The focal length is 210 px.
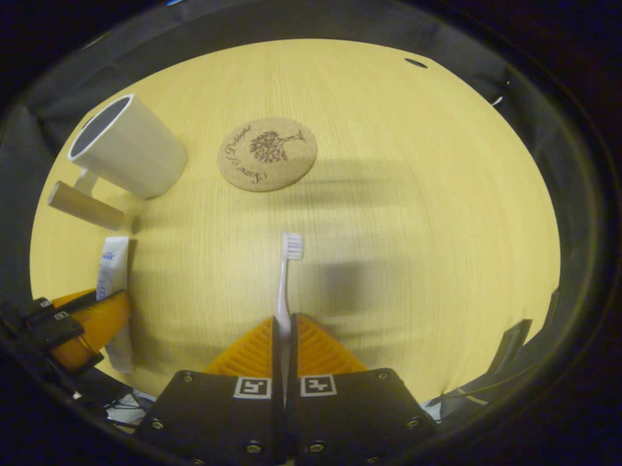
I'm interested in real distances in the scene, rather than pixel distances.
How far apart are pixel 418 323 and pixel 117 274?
257mm

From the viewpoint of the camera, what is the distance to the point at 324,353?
0.309 ft

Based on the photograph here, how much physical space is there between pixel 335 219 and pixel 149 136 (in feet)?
0.52

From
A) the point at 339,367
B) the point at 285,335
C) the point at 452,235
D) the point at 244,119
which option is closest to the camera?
the point at 339,367

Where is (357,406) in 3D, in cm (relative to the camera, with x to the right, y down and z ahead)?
(2.1, 6.8, 5.0)

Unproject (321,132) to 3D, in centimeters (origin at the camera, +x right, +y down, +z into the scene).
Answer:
(1.3, -10.8, 18.1)

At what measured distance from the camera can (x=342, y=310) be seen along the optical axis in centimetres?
14.0

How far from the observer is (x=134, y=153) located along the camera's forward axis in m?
0.10

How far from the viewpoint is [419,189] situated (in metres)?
0.17

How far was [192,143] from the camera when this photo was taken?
0.18 metres

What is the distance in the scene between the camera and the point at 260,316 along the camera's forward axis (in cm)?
13.7

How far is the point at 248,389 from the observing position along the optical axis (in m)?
0.06

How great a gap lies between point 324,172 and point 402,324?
147 mm

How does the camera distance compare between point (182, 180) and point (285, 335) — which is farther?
point (182, 180)

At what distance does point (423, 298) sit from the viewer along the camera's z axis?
143 mm

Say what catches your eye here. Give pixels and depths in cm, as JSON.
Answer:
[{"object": "round cork coaster", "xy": [267, 153], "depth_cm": 16.9}, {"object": "toothbrush", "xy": [284, 278], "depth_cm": 14.4}]

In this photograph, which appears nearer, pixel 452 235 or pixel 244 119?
pixel 452 235

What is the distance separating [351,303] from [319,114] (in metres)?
0.20
